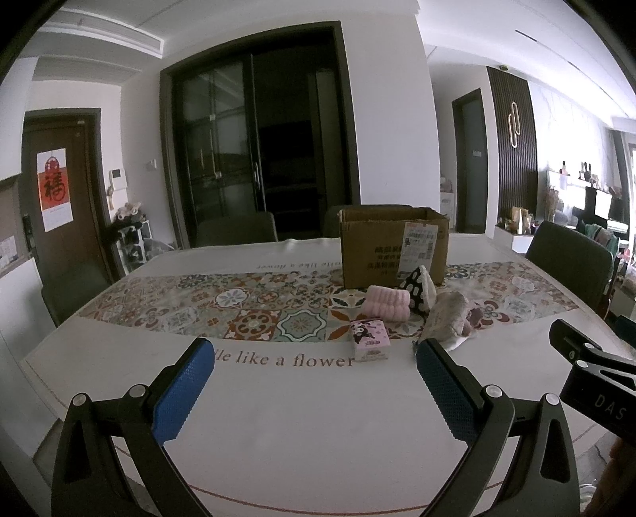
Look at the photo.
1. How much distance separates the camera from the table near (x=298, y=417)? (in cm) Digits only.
25.6
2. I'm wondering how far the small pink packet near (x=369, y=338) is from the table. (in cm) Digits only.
15.1
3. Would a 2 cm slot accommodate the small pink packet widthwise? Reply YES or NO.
NO
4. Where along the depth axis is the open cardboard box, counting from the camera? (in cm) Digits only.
48.7
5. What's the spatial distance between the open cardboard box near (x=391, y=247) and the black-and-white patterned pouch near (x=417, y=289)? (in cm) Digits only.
11.2
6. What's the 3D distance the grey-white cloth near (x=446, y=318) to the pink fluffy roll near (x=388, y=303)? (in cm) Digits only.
10.0
